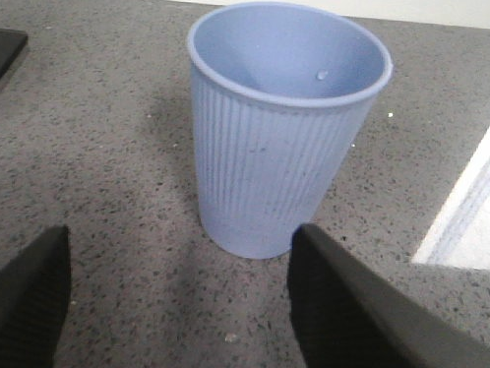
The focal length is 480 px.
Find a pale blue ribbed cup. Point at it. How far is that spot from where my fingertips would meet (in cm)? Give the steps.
Where the fingertips would meet: pixel (189, 260), depth ≈ 11.7 cm
Pale blue ribbed cup: pixel (288, 76), depth ≈ 23.8 cm
Ahead = object depth − fingertip depth = 23.8 − 11.7 = 12.1 cm
Right of the fingertips ≈ 5.0 cm
Down from the fingertips ≈ -5.8 cm
Straight-line distance = √(ahead² + right² + down²) = √(12.1² + 5.0² + (-5.8)²) = 14.3 cm
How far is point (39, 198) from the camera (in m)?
0.266
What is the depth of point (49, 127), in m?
0.314
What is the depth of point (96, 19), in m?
0.431
